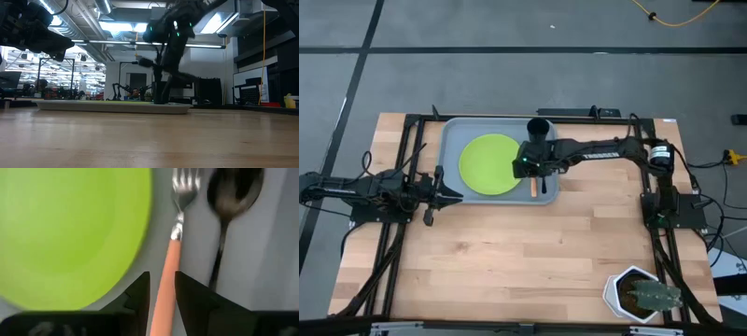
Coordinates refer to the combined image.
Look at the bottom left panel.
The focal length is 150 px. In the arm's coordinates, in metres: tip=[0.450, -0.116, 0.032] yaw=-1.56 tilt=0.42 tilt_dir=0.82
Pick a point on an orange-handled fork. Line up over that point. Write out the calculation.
Orange-handled fork: at (180, 196)
Spot straight below the gripper: (166, 273)
Error right in the picture ≈ 0.008 m
Error up in the picture ≈ 0.065 m
Picture right, in the arm's axes = (cos(yaw), sin(yaw)) = (cos(-1.56), sin(-1.56)) = (0.011, -1.000)
Picture up, in the arm's axes = (-sin(yaw), cos(yaw)) = (1.000, 0.011)
Move = error right · picture right + error up · picture up = 0.008 · (0.011, -1.000) + 0.065 · (1.000, 0.011) = (0.065, -0.007) m
Target = tip + move = (0.450, -0.116) + (0.065, -0.007) = (0.515, -0.123) m
Length of the move = √(0.065² + (-0.007)²) = 0.065 m
Lined up before moving (within 0.02 m)? 0.065 ≥ 0.02, so no
